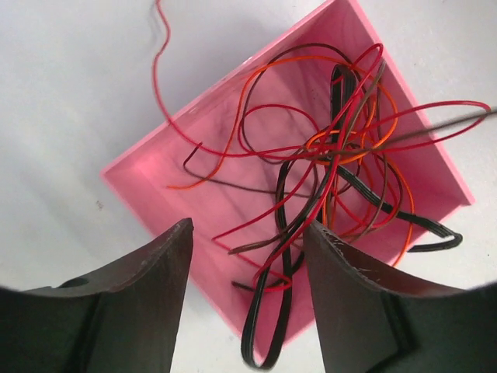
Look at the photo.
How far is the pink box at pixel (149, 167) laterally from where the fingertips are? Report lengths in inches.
left 2.9 in

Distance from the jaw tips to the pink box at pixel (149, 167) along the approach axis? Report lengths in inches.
2.9 in

